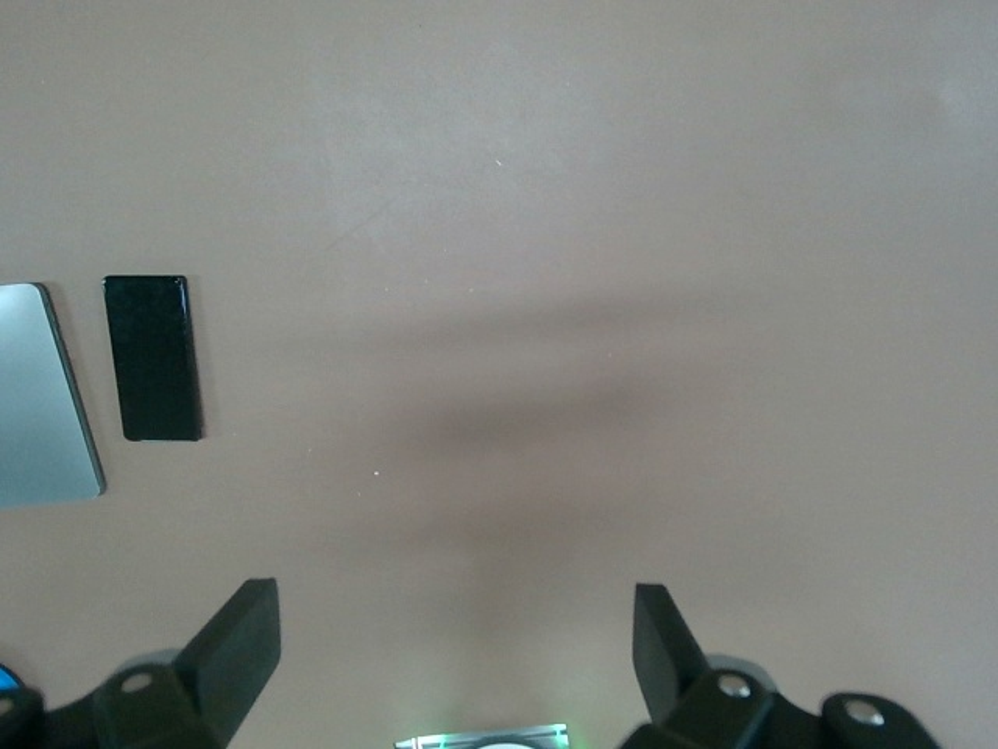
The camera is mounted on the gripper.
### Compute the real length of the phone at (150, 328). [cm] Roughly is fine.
16 cm

